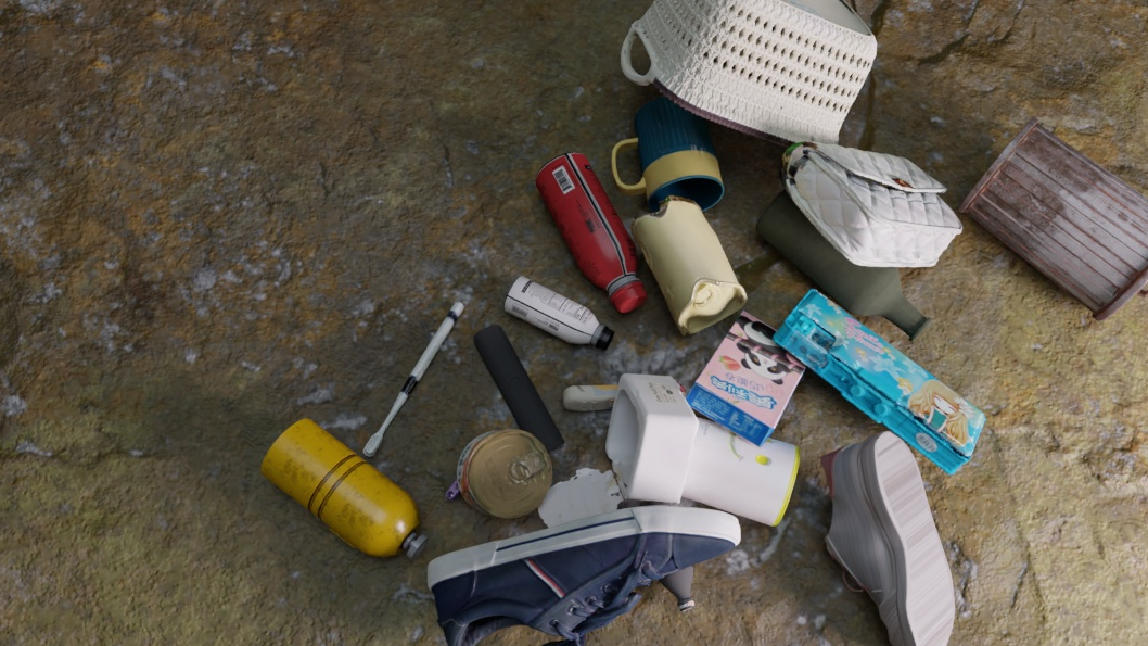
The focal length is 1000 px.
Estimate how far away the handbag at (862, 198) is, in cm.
102.8
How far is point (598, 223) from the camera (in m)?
1.02
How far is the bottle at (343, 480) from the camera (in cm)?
94.8
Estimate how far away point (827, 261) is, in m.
1.02
